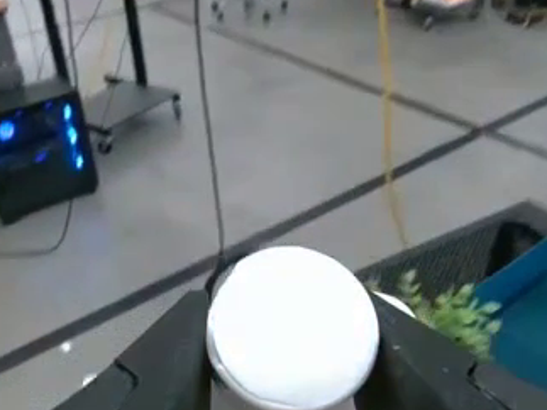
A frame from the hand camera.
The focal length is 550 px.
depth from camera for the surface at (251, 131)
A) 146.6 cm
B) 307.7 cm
B) 307.7 cm
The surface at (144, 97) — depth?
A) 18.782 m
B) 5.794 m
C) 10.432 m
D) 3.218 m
D) 3.218 m
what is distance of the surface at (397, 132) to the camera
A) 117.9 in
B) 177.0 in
A) 117.9 in
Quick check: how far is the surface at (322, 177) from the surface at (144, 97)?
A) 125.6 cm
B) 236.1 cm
A) 125.6 cm
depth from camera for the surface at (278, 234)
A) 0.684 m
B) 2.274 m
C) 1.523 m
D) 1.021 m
B) 2.274 m
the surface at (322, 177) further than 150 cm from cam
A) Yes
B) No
A) Yes
